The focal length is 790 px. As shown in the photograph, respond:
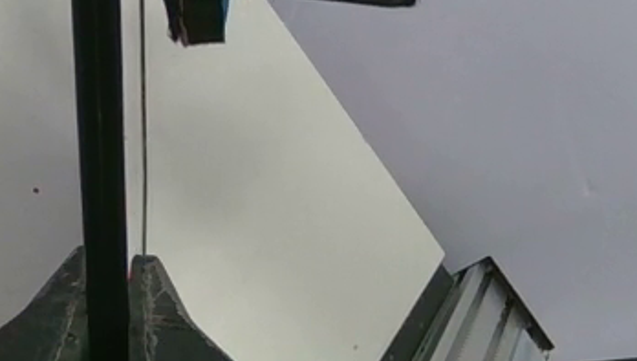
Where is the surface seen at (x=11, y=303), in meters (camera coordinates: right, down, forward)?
(-0.126, 0.051, 0.310)

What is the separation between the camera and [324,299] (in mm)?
499

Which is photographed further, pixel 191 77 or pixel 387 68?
pixel 387 68

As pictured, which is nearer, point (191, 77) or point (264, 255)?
point (264, 255)

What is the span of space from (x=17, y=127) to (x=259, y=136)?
0.662ft

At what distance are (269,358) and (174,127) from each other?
14.4 centimetres

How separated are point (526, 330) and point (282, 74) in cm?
30.2

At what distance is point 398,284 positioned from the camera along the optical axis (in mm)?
582

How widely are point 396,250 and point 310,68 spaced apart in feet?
0.527

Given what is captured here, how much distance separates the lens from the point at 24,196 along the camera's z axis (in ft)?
1.130

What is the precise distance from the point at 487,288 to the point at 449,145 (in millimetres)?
122

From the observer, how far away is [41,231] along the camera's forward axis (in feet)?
1.121

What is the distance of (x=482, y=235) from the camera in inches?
27.93

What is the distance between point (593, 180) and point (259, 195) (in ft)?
0.964

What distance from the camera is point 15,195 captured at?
0.340m

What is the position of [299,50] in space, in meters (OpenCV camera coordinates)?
(-0.018, -0.106, 0.656)

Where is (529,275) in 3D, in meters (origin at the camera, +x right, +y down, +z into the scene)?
(0.169, 0.079, 0.707)

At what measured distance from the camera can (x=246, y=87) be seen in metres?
0.556

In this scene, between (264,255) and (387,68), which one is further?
(387,68)

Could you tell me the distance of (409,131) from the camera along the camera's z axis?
0.698 m

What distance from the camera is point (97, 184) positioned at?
3.70 inches

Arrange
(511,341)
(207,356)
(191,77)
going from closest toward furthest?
(207,356) < (191,77) < (511,341)

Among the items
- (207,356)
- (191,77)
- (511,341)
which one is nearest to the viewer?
(207,356)
